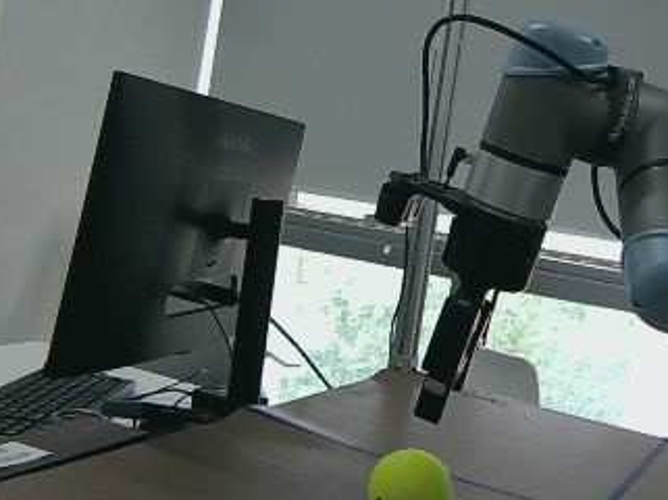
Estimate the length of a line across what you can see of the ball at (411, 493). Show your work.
Actual size ≈ 6.6 cm
Edge pixels: (369, 493), (452, 493)
Apparent size = 452 − 369 = 83 px
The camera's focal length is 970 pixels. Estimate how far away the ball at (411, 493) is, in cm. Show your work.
Depth = focal length × actual size ÷ apparent size = 970 × 6.6 ÷ 83 = 77.1 cm
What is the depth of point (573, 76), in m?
0.725
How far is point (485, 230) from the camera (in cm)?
73.8
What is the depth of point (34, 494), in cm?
74.5
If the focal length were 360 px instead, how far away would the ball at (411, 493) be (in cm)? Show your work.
Depth = focal length × actual size ÷ apparent size = 360 × 6.6 ÷ 83 = 28.6 cm
